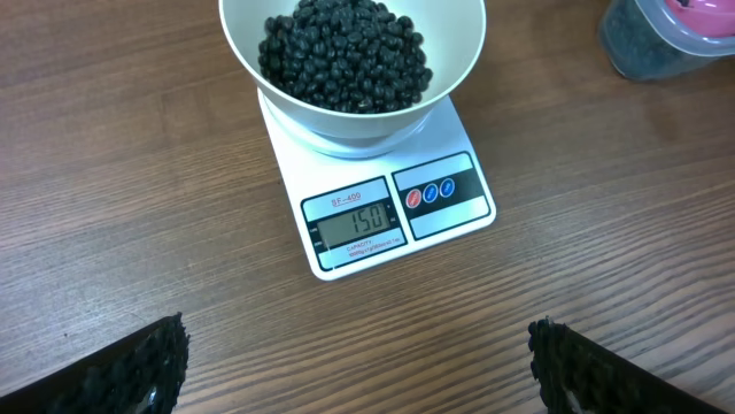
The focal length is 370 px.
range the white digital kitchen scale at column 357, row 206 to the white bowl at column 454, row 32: 14.6 cm
